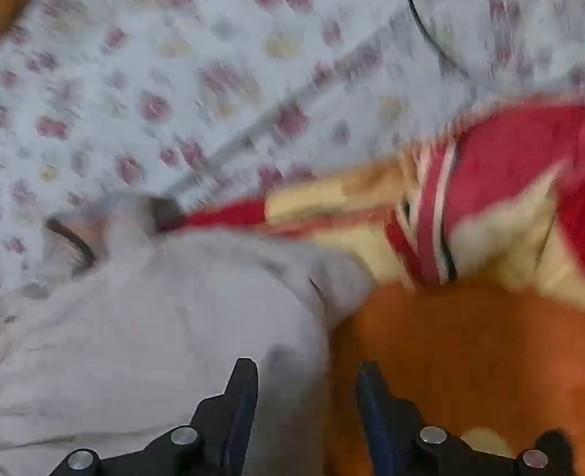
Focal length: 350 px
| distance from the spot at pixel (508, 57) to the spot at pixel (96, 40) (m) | 0.388 |
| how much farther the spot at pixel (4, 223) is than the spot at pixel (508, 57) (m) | 0.085 |
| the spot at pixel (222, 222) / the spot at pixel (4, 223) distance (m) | 0.290 |
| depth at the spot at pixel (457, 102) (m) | 0.260 |
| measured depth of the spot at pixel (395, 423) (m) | 0.078 |
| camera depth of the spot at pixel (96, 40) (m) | 0.281 |
